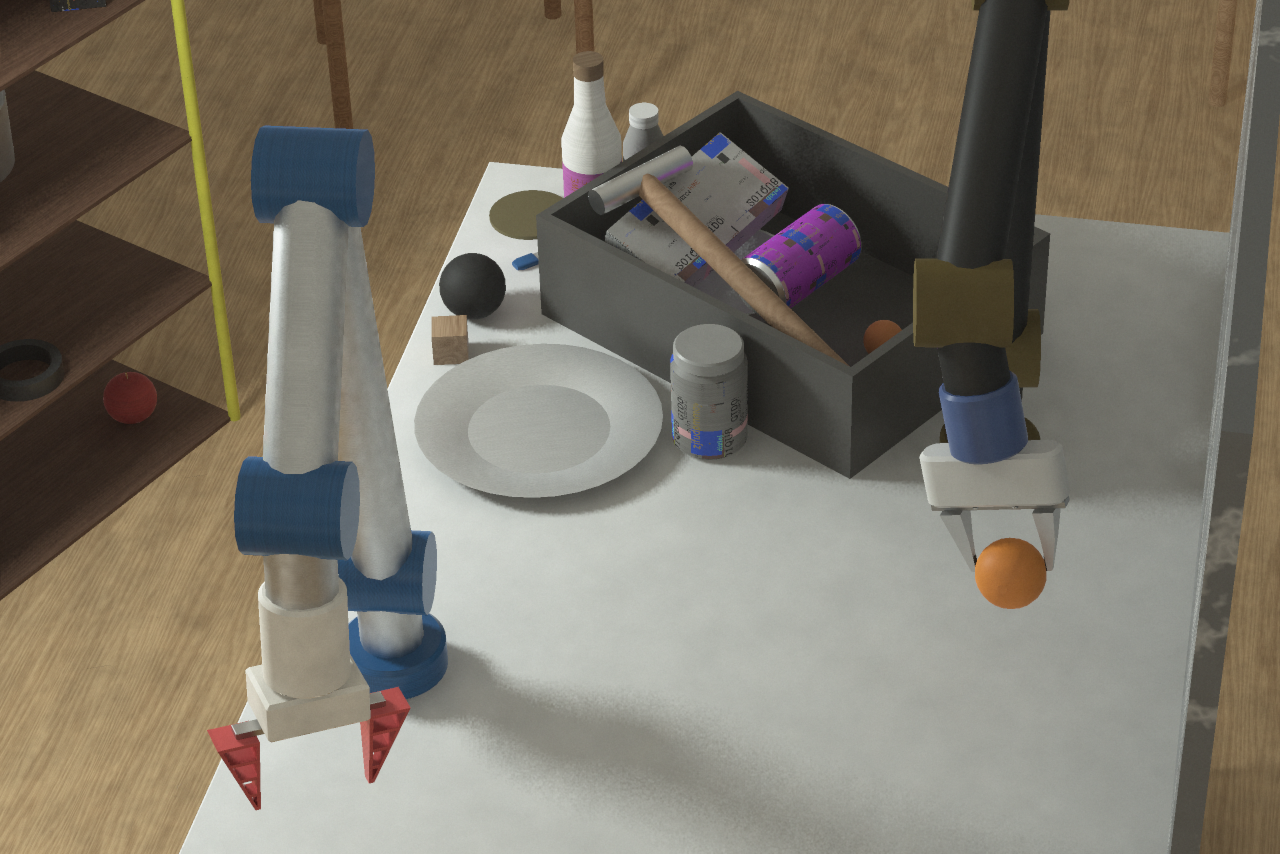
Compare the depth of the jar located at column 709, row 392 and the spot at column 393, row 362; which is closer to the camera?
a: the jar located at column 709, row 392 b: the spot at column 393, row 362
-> a: the jar located at column 709, row 392
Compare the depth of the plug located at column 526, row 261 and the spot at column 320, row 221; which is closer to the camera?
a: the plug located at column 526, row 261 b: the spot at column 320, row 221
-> b: the spot at column 320, row 221
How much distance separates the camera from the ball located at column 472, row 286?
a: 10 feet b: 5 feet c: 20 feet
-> a: 10 feet
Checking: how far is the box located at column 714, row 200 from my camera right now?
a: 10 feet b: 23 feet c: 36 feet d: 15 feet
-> a: 10 feet
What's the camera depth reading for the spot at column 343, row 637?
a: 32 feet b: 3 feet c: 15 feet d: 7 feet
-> d: 7 feet
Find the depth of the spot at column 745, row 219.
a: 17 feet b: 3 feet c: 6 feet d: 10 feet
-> d: 10 feet
